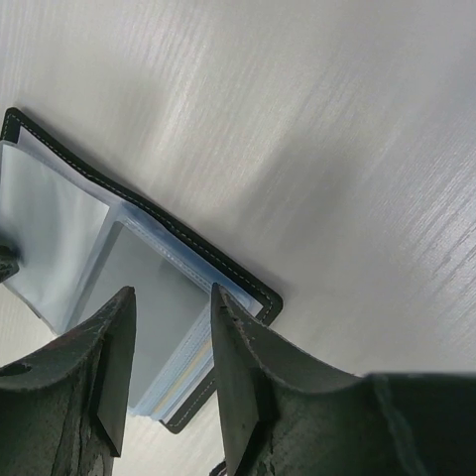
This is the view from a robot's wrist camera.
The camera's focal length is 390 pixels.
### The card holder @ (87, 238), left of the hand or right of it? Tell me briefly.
Left, judging by the image.

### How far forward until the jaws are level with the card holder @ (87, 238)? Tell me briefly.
4.3 cm from the fingertips.

